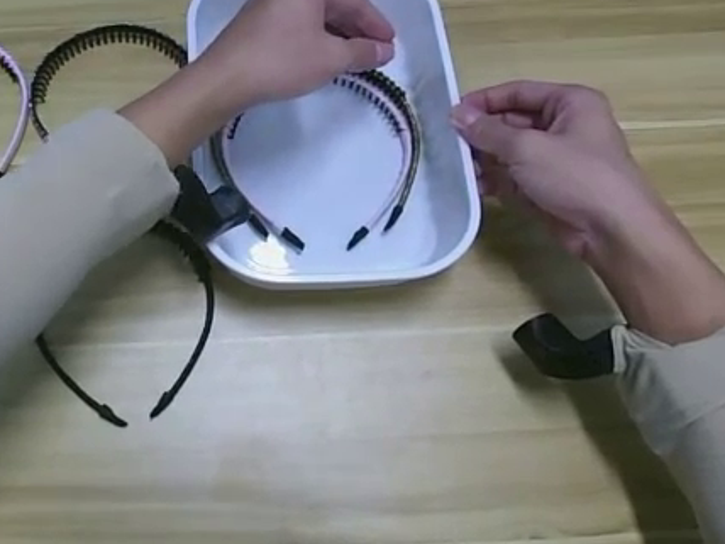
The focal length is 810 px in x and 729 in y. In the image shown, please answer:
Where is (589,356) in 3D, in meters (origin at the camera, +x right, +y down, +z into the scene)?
(0.116, 0.047, 0.472)

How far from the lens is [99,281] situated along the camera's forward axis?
0.510 m

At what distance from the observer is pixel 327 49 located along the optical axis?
0.444m

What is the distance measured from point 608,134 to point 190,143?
224mm

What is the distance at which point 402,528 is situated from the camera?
0.492 meters

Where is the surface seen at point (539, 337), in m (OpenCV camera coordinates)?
(0.094, 0.038, 0.486)

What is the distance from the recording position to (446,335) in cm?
53.5

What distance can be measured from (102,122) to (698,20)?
463 mm

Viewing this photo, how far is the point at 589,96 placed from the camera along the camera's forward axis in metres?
0.477

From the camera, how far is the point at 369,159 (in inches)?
21.91

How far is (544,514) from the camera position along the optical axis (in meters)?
0.507

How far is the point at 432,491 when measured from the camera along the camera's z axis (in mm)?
503

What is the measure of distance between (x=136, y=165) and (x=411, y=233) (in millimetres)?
219

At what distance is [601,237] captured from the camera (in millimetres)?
457

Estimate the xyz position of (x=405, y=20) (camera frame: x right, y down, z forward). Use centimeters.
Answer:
(3.0, -19.5, 56.7)
